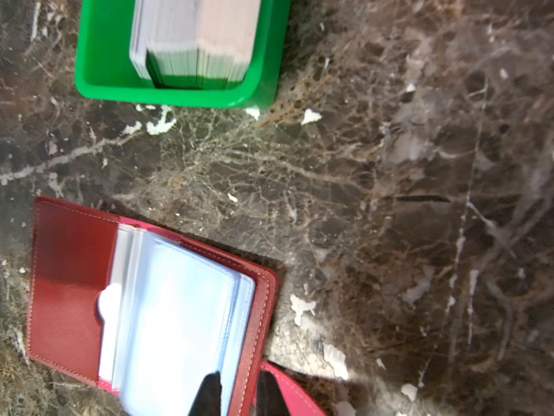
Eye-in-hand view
(1) For the next grasp on the green tray @ (105, 75), shift left or shift right?
Solution: left
(2) how far till the fingertips are even with the green tray @ (105, 75)
In centimetres, please.
Solution: 9.8 cm
(3) Is the green tray @ (105, 75) higher or lower than the gripper's aim point in the wrist camera, and by what distance? In centimetres, please.
Solution: 7.9 cm up
